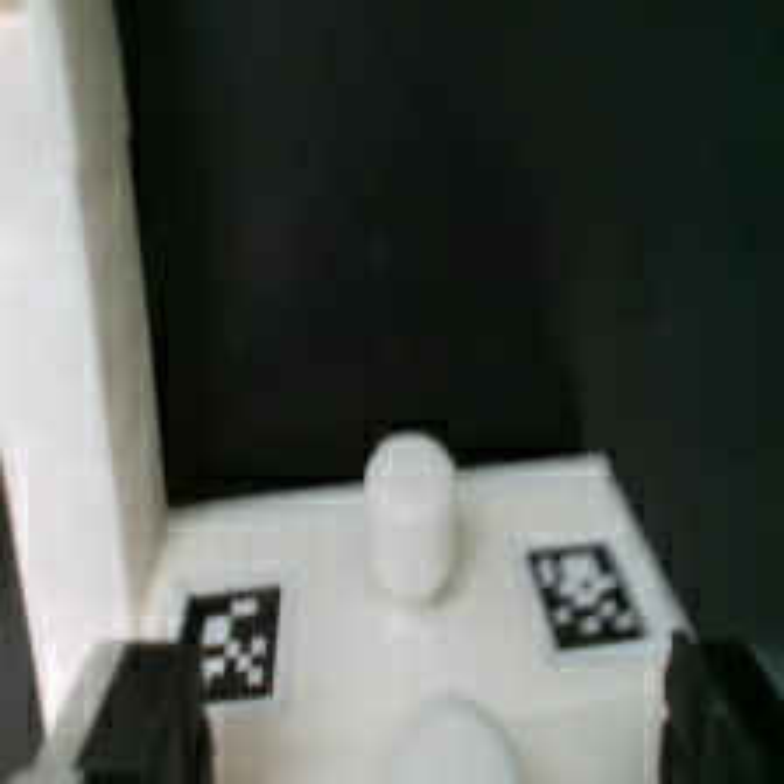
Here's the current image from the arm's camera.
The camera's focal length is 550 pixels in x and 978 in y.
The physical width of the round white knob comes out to 0.018 meters.
